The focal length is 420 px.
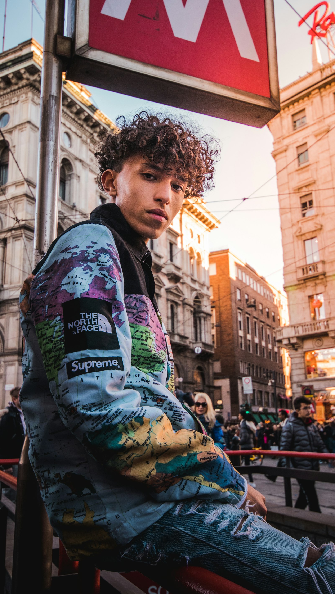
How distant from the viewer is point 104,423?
0.69 meters

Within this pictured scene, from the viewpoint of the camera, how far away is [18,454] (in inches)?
227

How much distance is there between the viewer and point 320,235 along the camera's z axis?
79.5 feet

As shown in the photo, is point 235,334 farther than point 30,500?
Yes

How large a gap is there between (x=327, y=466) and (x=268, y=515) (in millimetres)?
9750

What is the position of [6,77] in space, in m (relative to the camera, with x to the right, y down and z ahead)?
(-7.53, -10.26, 19.52)

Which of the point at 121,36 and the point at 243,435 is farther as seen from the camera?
the point at 243,435

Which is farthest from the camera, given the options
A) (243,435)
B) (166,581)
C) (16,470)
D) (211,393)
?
(211,393)

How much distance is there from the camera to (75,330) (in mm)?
757

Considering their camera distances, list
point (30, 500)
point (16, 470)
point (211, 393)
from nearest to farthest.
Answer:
point (30, 500), point (16, 470), point (211, 393)

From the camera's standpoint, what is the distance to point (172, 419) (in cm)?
91

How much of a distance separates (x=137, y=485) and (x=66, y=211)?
67.6ft

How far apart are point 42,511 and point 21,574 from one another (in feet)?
0.60

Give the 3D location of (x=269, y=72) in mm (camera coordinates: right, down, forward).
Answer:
(513, -1129, 2094)

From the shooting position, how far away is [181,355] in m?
28.7

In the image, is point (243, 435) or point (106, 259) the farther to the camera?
point (243, 435)

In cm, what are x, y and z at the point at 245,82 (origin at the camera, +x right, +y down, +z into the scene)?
(38, -104, 201)

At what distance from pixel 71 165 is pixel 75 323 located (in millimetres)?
22167

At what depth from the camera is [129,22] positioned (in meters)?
1.81

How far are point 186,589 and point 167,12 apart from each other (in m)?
2.14

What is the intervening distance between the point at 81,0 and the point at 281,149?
27.6m

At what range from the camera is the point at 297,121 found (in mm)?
27031

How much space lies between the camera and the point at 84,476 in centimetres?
79
